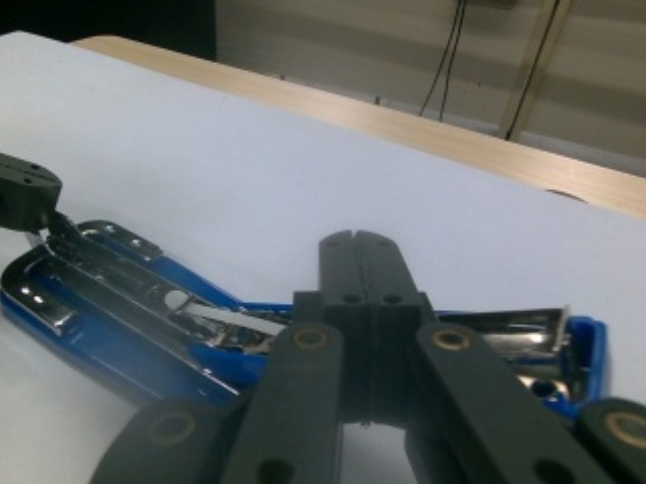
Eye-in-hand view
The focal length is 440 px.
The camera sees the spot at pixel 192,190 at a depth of 25.3 centimeters.
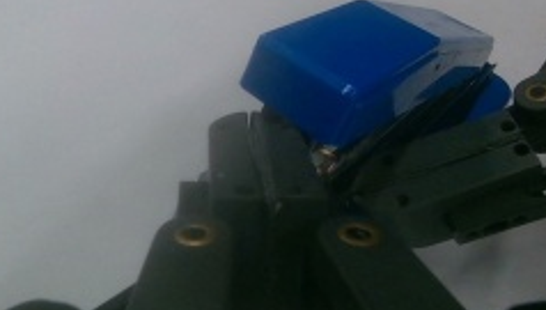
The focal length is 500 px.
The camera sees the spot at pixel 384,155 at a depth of 12.0 centimeters.
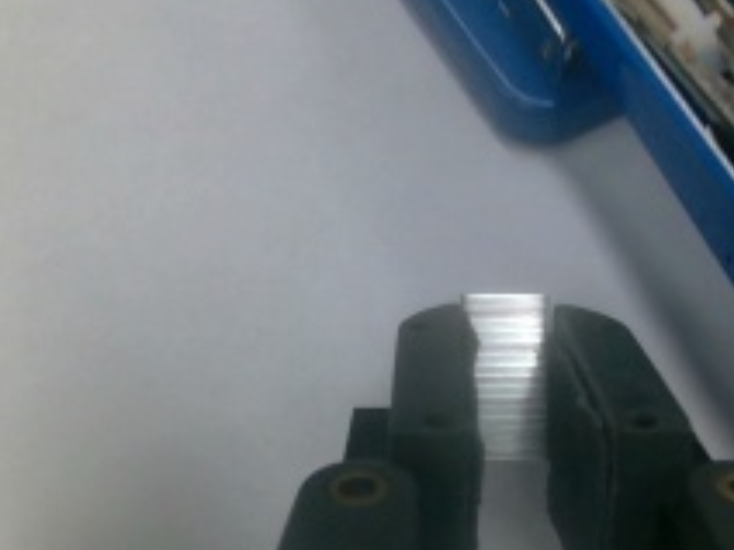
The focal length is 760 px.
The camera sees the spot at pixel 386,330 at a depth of 13.4 centimeters.
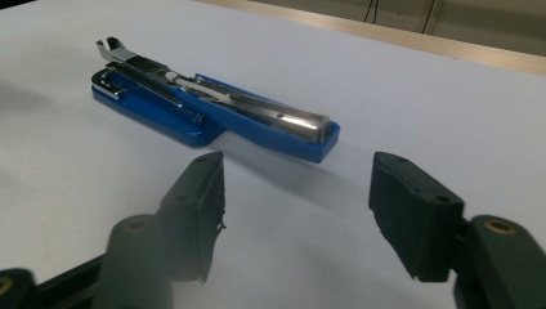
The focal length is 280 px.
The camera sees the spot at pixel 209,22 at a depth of 35.5 centimeters.
